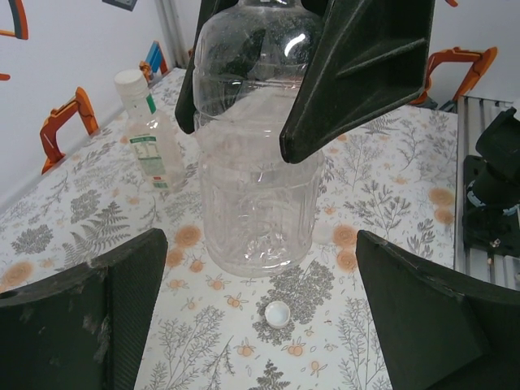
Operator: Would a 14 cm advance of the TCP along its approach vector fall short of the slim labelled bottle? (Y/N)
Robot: Y
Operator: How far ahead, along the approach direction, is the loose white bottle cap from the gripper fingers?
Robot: 6.2 cm
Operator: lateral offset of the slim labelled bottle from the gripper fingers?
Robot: 16.3 cm left
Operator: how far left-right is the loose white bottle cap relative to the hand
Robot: 2.3 cm right
